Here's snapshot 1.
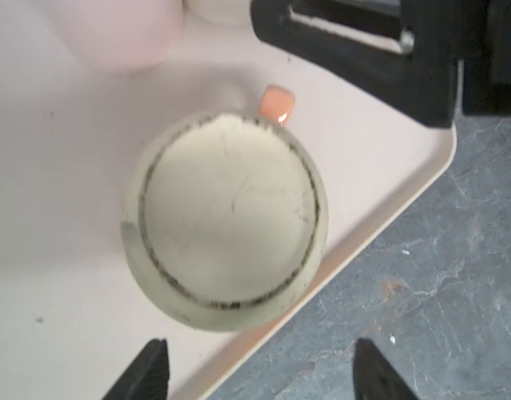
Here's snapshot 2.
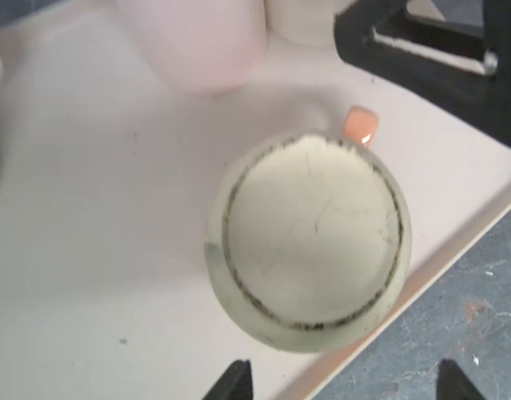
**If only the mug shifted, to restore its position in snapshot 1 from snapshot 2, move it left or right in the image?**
Left

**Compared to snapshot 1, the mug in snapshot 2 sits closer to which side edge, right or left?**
Right

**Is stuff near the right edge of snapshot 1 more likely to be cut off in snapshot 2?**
Yes

